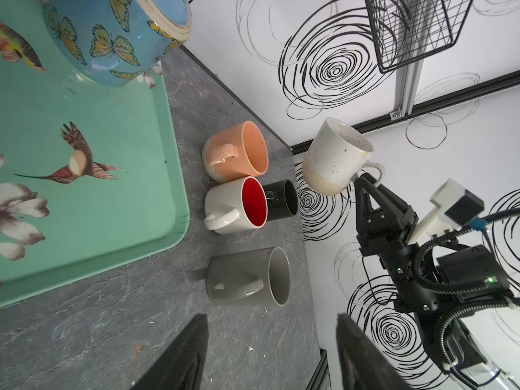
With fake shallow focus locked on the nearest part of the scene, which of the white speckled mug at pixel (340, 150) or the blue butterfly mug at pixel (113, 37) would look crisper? the blue butterfly mug
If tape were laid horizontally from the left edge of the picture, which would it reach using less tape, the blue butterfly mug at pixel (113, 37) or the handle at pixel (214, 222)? the blue butterfly mug
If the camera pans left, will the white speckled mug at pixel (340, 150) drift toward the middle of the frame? no
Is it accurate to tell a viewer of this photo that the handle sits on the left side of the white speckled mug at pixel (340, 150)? yes
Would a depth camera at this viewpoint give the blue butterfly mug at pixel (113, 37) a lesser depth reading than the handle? yes
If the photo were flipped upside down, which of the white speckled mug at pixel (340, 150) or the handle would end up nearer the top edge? the handle
